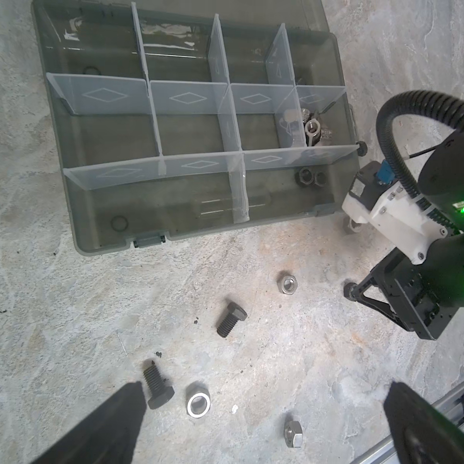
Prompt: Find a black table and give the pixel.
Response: No black table in view

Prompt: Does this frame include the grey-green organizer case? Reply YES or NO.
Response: YES

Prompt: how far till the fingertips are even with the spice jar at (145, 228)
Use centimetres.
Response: Not in this picture

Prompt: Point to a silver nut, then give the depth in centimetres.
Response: (294, 434), 29.2 centimetres

